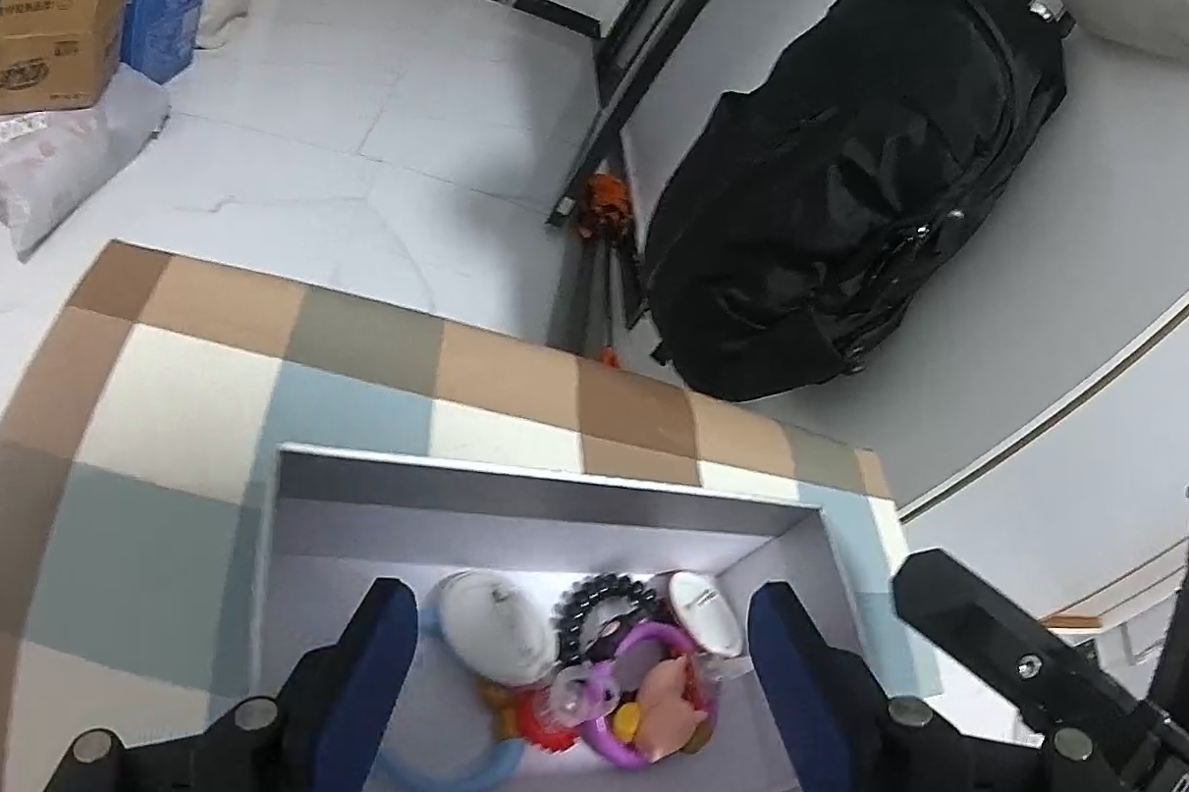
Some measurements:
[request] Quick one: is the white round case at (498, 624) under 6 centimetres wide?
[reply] yes
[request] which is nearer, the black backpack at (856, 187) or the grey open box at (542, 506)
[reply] the grey open box
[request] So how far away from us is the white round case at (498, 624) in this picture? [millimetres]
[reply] 185 millimetres
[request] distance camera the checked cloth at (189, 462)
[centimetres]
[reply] 17.0 centimetres
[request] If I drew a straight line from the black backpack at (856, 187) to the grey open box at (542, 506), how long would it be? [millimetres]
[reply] 349 millimetres
